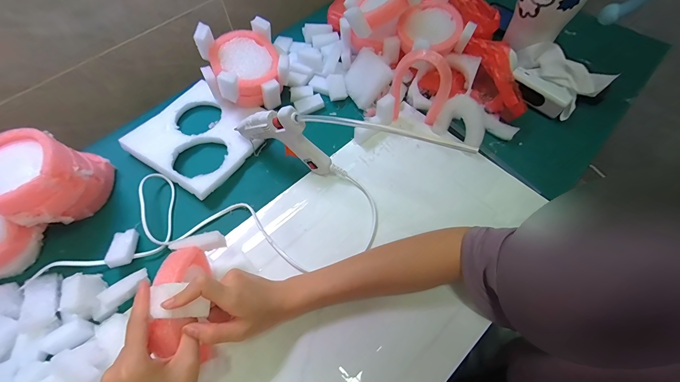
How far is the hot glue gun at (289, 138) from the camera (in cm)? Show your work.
Edge pixels: (237, 125), (330, 172)
Real span: about 14.2 cm
Span in the image = sqrt((330 - 237)^2 + (172 - 125)^2) = 104 px
Focal length: about 300 px
Depth = focal length * real span / span in the image = 300 * 14.2 / 104 = 41.0 cm
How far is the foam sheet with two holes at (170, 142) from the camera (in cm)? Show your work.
Edge pixels: (261, 108), (186, 190)
Real span: about 17.7 cm
Span in the image = sqrt((261 - 186)^2 + (190 - 108)^2) = 111 px
Depth = focal length * real span / span in the image = 300 * 17.7 / 111 = 47.8 cm
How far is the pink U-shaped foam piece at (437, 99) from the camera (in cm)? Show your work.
Edge pixels: (429, 50), (429, 125)
Real span: about 10.6 cm
Span in the image = 125 - 50 = 75 px
Depth = focal length * real span / span in the image = 300 * 10.6 / 75 = 42.4 cm
